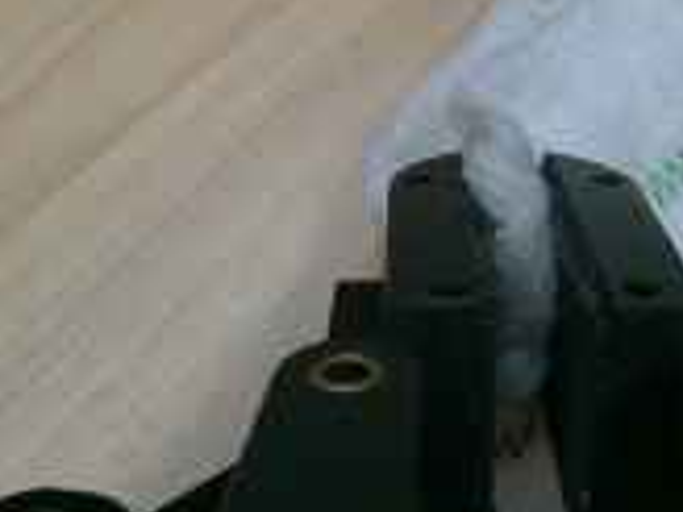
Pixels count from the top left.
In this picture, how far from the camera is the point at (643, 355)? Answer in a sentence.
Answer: The point at (643, 355) sits 7.5 cm from the camera.
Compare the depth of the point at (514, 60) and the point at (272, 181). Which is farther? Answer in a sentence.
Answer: Between the point at (272, 181) and the point at (514, 60), the one that lies farther from the camera is the point at (272, 181).
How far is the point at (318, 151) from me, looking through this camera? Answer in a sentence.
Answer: The point at (318, 151) is at a depth of 13.3 cm.
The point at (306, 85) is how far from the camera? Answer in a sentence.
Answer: From the lens, the point at (306, 85) is about 13.8 cm away.
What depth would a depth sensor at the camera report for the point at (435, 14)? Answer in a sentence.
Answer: The depth of the point at (435, 14) is 14.3 cm.
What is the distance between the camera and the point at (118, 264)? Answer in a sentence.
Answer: The distance between the lens and the point at (118, 264) is 12.8 cm.
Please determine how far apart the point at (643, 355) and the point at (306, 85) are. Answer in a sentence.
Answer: Between the point at (643, 355) and the point at (306, 85), the distance is 7.9 cm.
